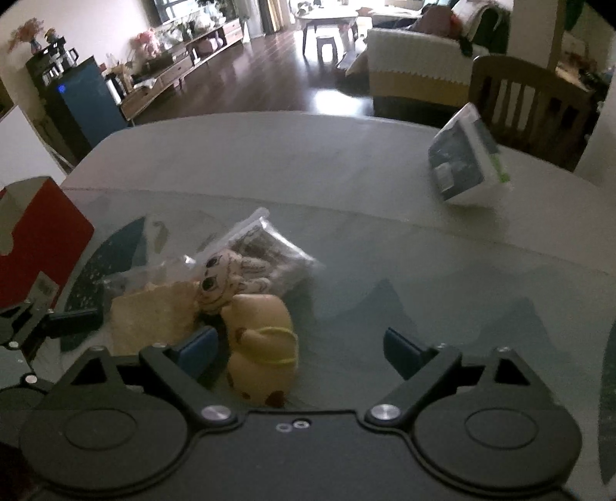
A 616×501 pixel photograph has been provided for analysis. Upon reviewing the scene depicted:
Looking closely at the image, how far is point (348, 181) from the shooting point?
29.1 centimetres

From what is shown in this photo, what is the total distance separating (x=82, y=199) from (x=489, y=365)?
54.8 centimetres

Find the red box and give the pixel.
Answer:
[41, 246]

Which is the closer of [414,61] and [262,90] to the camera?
[414,61]

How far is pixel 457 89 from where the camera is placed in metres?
1.227

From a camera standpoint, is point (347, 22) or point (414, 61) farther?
point (347, 22)

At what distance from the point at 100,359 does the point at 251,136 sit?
1.182 ft

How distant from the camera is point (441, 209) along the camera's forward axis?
0.839 ft

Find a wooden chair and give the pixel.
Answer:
(528, 100)

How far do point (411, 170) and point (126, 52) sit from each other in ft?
10.357

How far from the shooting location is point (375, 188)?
0.921ft

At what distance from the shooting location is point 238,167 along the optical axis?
33.0 centimetres

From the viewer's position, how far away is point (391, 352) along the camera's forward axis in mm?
118

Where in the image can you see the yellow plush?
[261, 347]

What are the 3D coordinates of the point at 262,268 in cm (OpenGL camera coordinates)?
(-3.0, -0.4, -21.2)

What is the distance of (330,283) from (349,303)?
23 millimetres

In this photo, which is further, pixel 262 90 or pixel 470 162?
pixel 262 90

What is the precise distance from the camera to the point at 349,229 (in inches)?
10.14

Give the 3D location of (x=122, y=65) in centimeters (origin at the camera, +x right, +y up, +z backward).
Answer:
(-160.0, 175.8, -169.4)

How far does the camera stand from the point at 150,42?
6.461 ft
